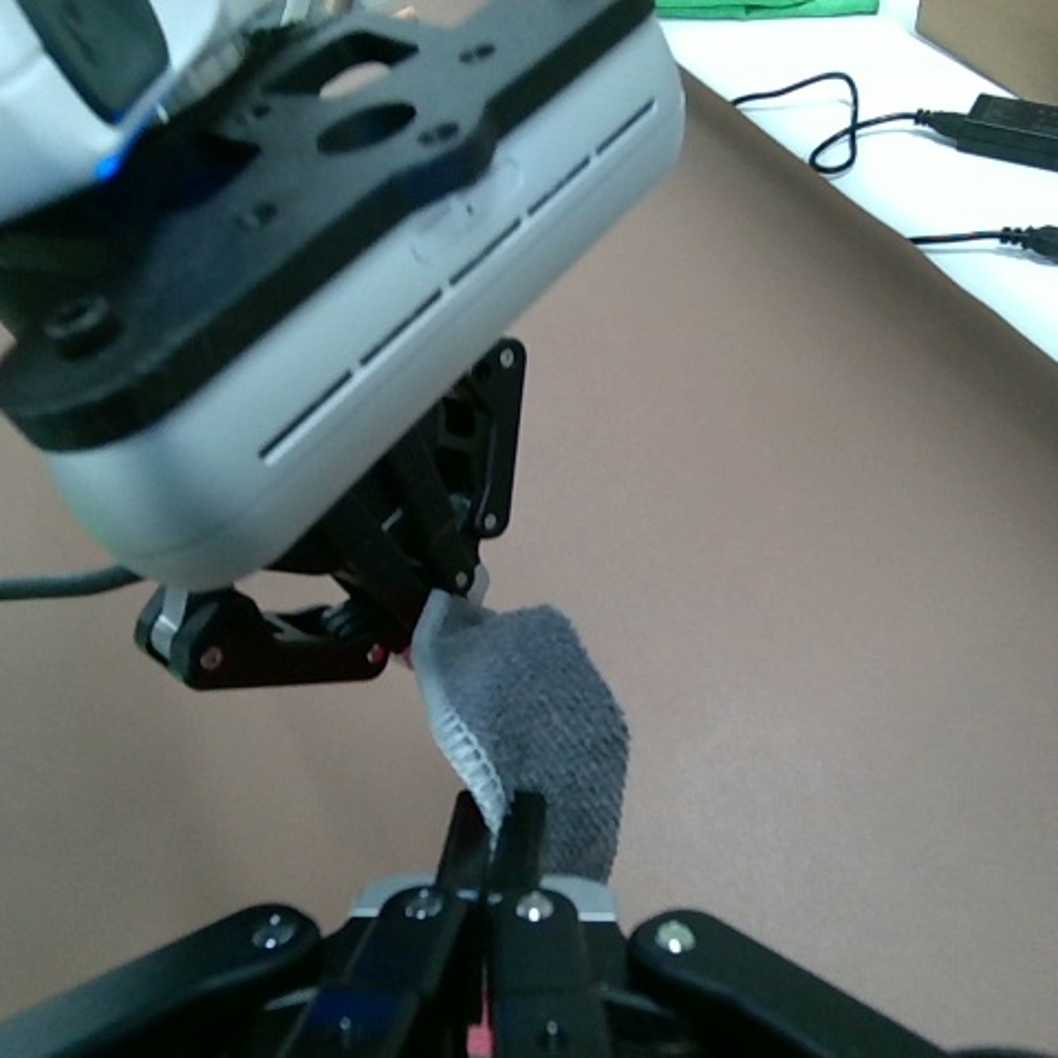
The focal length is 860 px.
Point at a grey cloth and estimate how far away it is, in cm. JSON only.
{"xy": [523, 715], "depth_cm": 16.0}
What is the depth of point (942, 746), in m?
0.483
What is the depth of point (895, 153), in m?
0.761
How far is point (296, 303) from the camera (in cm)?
11.0
